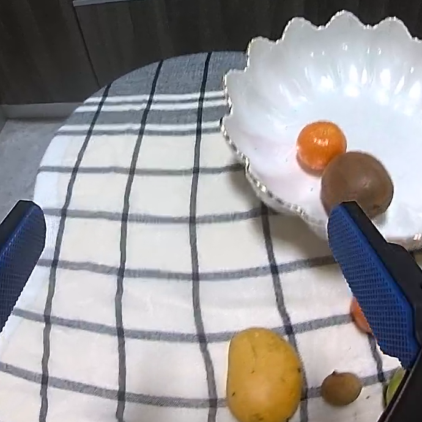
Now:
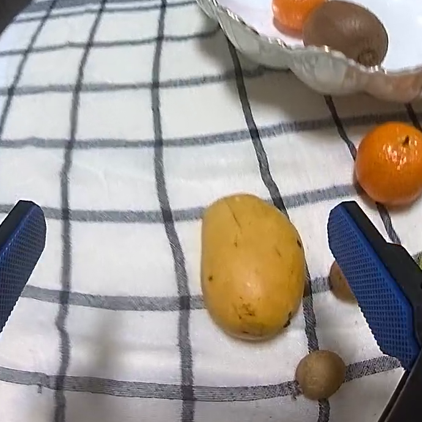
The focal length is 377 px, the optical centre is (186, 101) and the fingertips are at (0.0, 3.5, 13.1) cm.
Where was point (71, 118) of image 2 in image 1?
[120, 247]
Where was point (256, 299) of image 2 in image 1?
[265, 410]
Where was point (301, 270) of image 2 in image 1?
[299, 387]
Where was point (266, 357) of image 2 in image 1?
out of view
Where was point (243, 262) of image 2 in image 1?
[257, 385]
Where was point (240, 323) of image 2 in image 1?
out of view
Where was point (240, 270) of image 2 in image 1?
[254, 390]
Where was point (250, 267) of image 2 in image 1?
[262, 389]
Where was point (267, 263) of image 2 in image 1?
[274, 387]
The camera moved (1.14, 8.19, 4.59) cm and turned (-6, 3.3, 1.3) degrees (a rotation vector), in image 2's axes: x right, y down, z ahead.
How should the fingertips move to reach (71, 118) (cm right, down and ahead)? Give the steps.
Match in image 1: (120, 247)
Lens distortion: too large to triangulate
Depth ~ 26.4 cm
Right of the camera ~ -8.3 cm
Down from the camera ~ 1.2 cm
From the fingertips = (right, down, depth) - fingertips = (-8.3, 1.2, 26.4) - (0.0, 3.5, 13.1) = (-8.3, -2.3, 13.3) cm
Is that point where the fingertips would close? no
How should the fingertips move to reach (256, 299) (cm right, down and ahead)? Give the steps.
Match in image 1: (265, 410)
Lens distortion: too large to triangulate
Depth ~ 13.8 cm
Right of the camera ~ 2.9 cm
Down from the camera ~ 8.1 cm
From the fingertips = (right, down, depth) - fingertips = (2.9, 8.1, 13.8) - (0.0, 3.5, 13.1) = (2.9, 4.6, 0.7) cm
Is that point where the fingertips would close? no
